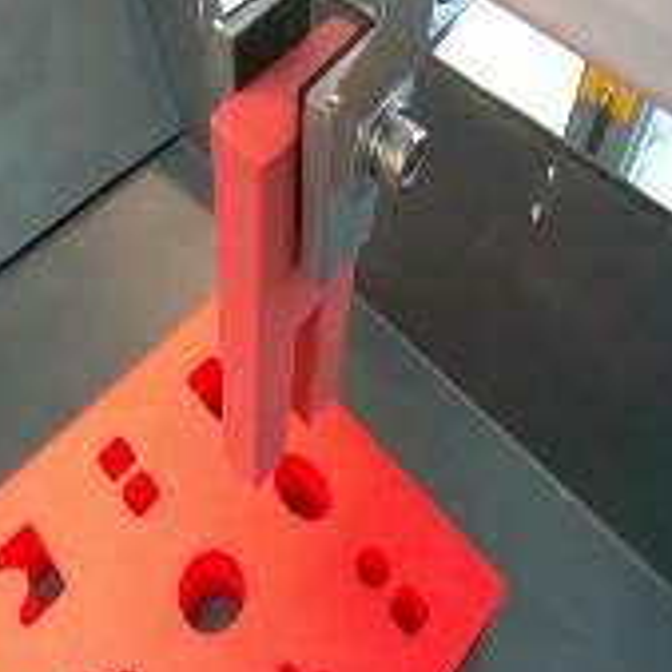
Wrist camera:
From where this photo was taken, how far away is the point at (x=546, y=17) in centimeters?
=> 7.5
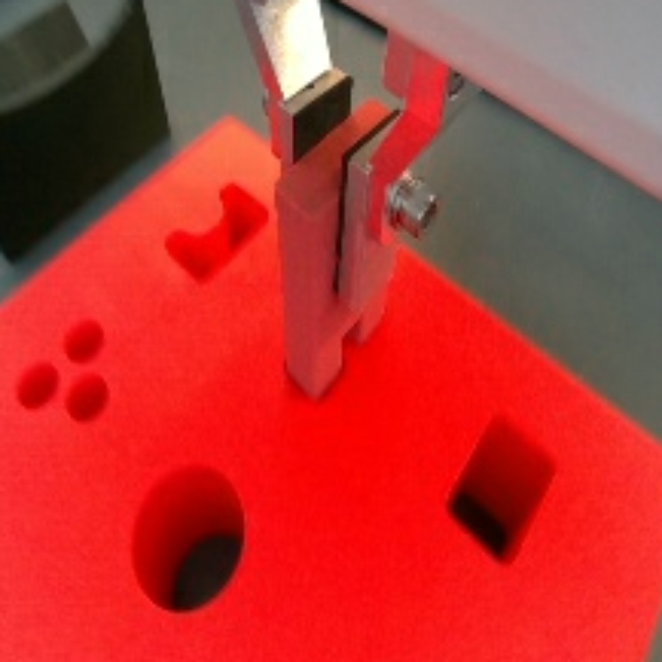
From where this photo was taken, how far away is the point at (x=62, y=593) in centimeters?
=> 13.7
